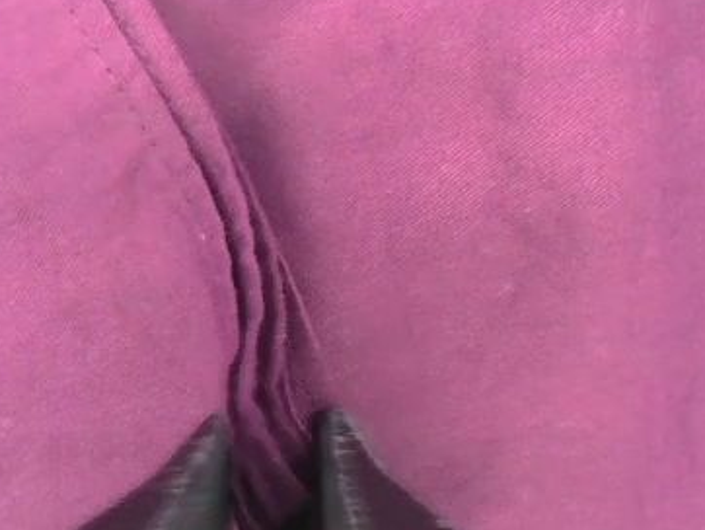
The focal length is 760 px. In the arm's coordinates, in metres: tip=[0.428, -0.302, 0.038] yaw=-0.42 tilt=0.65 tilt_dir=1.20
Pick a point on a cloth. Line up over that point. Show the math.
Cloth: pixel (254, 287)
Going straight down, the gripper lands at: (282, 418)
Error right in the picture: about -0.005 m
Error up in the picture: about 0.026 m
Picture right, in the arm's axes = (cos(yaw), sin(yaw)) = (cos(-0.42), sin(-0.42)) = (0.913, -0.408)
Picture up, in the arm's axes = (-sin(yaw), cos(yaw)) = (0.408, 0.913)
Move = error right * picture right + error up * picture up = -0.005 * (0.913, -0.408) + 0.026 * (0.408, 0.913) = (0.006, 0.026) m
New position = tip + move = (0.428, -0.302) + (0.006, 0.026) = (0.434, -0.276) m
Distance to move = sqrt(0.006^2 + 0.026^2) = 0.027 m
Lined up to begin with (within 0.02 m)? 0.027 >= 0.02, so no
